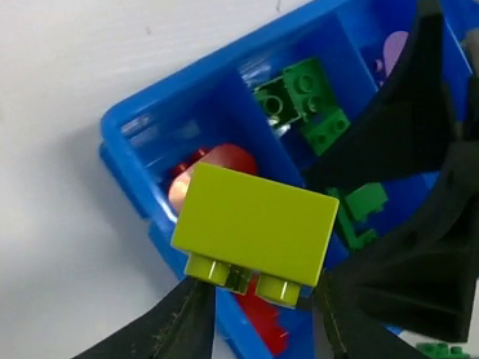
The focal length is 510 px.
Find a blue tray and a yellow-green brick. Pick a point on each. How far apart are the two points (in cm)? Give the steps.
Blue tray: at (202, 107), depth ≈ 34.2 cm
Yellow-green brick: at (243, 221), depth ≈ 10.5 cm
Offset across the image ≈ 9.0 cm
Depth offset = 34.2 − 10.5 = 23.7 cm
Distance = √(offset across the image² + depth offset²) = √(9.0² + 23.7²) = 25.4 cm
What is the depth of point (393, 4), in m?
0.391
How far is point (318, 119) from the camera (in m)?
0.353
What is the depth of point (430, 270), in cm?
20.8
